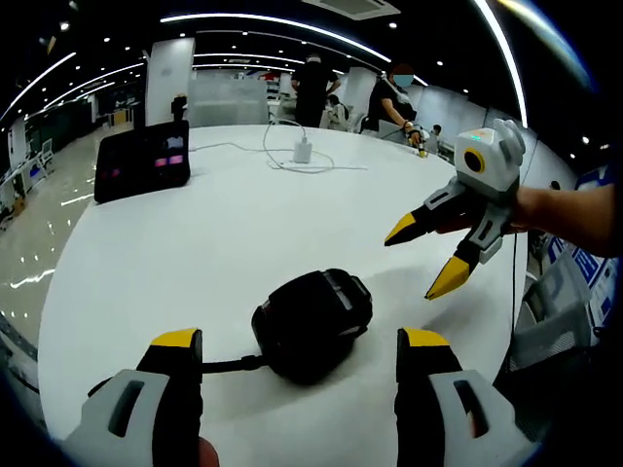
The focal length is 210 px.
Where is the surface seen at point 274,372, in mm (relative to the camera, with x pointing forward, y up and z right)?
(142, -113, -26)

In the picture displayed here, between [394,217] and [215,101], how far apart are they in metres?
0.987

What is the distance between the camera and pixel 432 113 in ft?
14.371

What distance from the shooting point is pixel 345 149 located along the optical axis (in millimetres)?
756

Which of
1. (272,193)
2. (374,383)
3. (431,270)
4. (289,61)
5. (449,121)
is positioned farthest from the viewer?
(289,61)

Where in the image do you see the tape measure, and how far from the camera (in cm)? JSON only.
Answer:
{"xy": [313, 322], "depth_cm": 10.8}

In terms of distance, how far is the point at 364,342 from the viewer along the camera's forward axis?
17.7 cm

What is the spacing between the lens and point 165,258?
8.35 inches

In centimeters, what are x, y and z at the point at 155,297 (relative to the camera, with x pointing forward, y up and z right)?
(17.0, -6.5, -16.0)

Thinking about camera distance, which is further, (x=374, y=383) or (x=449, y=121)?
(x=449, y=121)

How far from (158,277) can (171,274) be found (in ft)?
0.060

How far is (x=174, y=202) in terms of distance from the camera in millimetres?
305

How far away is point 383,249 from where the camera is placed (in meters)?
0.297

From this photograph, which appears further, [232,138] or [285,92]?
[285,92]

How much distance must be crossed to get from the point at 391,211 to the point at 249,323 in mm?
350

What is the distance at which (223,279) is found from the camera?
0.209 m

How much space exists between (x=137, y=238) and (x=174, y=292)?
0.411 ft

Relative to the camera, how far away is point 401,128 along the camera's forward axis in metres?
1.276
